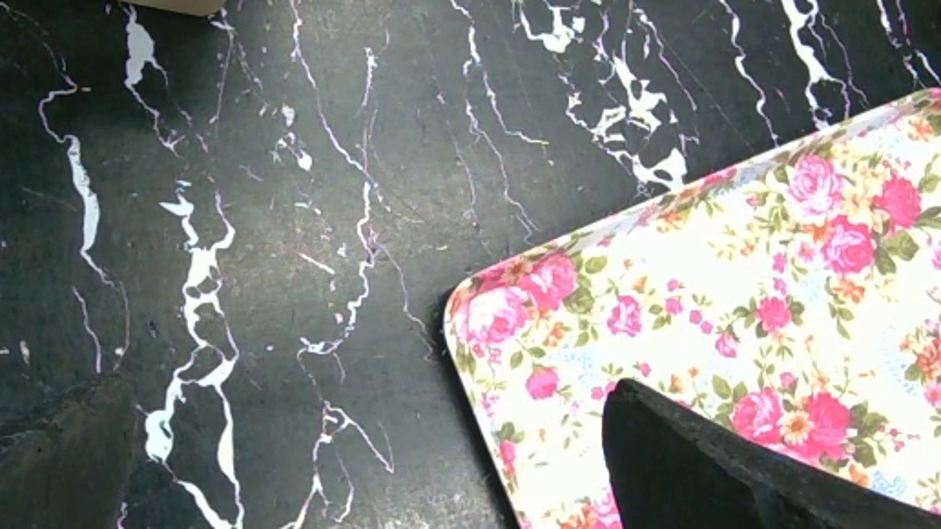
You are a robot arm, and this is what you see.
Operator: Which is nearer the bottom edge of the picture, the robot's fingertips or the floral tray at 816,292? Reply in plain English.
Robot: The robot's fingertips are nearer the bottom of the picture than the floral tray at 816,292.
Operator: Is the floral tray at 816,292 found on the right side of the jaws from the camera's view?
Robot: yep
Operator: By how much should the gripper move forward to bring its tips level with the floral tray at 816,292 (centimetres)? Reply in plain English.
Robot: Roughly 16.2 cm ahead of the tips.
